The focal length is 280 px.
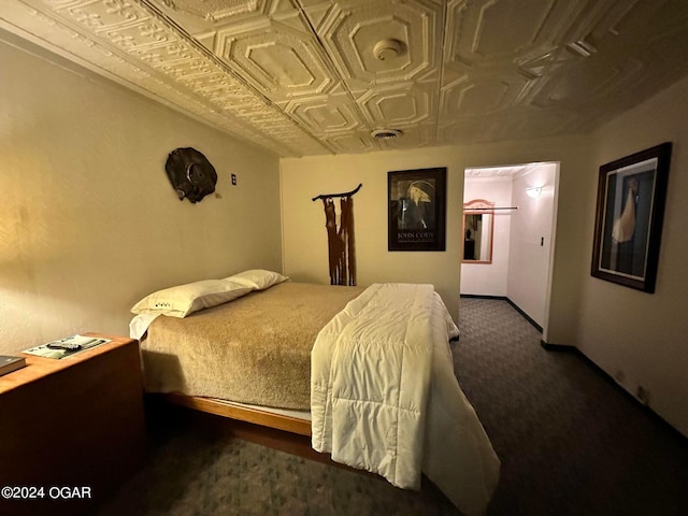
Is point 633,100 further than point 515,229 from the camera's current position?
No

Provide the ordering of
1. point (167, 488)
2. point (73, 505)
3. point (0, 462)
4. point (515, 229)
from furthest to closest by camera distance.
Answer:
point (515, 229) → point (167, 488) → point (73, 505) → point (0, 462)

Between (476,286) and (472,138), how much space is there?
330 centimetres

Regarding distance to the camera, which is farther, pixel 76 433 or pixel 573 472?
pixel 573 472

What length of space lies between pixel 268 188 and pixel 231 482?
2945 millimetres

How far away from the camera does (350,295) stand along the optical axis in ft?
8.30

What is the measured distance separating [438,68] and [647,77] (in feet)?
4.40

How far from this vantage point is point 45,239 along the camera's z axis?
1.52 metres

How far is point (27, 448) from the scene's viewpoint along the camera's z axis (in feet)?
3.60

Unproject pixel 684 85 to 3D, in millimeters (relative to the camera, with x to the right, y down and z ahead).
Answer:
(2126, -1078, 1731)

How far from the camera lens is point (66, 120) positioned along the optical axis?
161 centimetres

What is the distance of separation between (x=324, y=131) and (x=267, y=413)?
8.02ft

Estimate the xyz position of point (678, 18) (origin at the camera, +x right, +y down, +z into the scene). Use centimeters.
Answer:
(149, -106, 123)

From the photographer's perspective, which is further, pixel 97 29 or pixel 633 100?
pixel 633 100

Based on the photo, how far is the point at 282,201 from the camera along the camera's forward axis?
151 inches

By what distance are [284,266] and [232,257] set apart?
109 centimetres

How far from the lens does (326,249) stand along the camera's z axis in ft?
12.4

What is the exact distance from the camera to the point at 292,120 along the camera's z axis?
249 cm

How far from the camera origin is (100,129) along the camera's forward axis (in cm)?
177

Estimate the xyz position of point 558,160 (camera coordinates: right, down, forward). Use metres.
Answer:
(2.24, -1.02, 2.90)

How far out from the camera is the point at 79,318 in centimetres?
168

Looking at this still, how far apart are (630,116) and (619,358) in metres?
1.97

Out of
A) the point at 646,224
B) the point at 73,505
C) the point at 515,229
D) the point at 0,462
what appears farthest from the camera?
the point at 515,229
